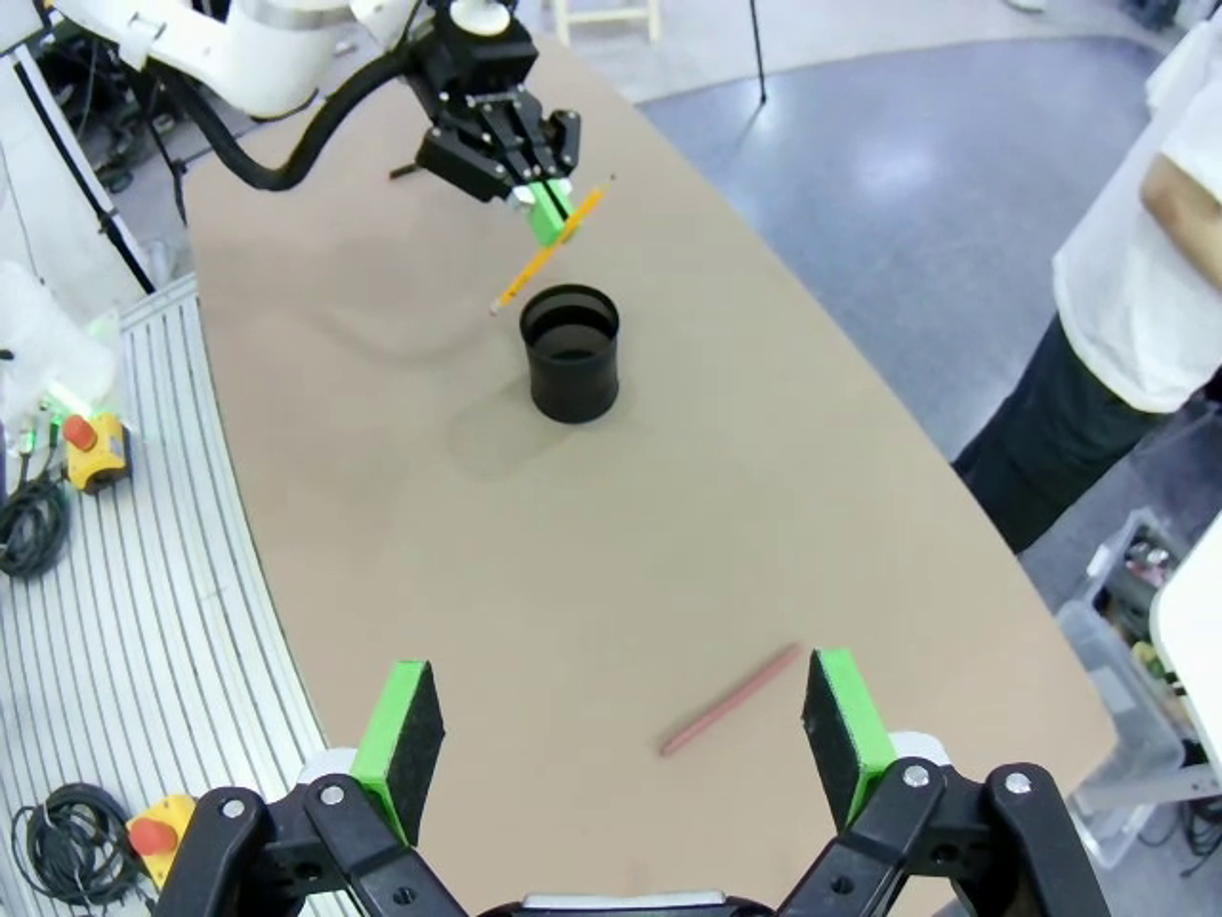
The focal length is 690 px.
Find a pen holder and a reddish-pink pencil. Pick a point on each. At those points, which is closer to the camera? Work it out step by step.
Pen holder: pixel (569, 323), depth ≈ 61.3 cm
Reddish-pink pencil: pixel (787, 658), depth ≈ 53.4 cm
Depths: 53.4 < 61.3
Closer to the camera: reddish-pink pencil
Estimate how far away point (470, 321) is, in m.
0.680
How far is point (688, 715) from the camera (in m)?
0.519
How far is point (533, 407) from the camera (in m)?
0.636
